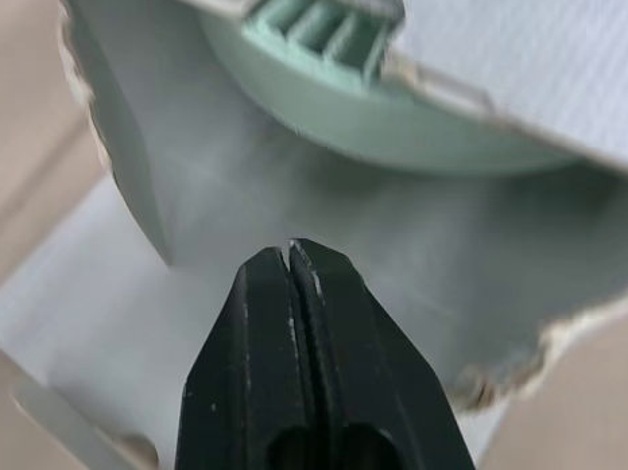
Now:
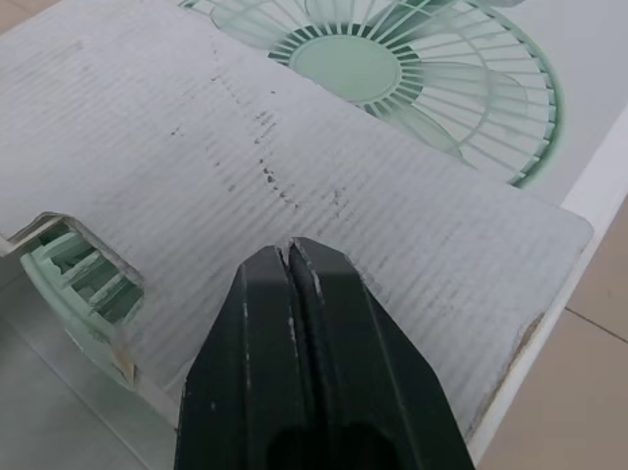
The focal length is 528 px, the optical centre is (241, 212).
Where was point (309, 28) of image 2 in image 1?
out of view
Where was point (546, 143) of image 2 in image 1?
out of view
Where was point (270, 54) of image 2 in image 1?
out of view
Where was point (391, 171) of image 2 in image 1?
out of view
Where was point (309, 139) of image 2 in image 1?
out of view
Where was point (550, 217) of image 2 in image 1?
out of view
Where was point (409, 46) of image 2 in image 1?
out of view
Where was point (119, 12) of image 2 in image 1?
out of view
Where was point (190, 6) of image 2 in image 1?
out of view
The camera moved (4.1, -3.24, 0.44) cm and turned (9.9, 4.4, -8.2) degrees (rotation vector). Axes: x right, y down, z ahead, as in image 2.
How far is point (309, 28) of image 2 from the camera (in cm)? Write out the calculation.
In image 1: out of view, so can't triangulate
Estimated depth ~ 15.6 cm
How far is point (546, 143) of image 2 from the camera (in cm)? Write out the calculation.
In image 1: out of view, so can't triangulate
Estimated depth ~ 12.5 cm
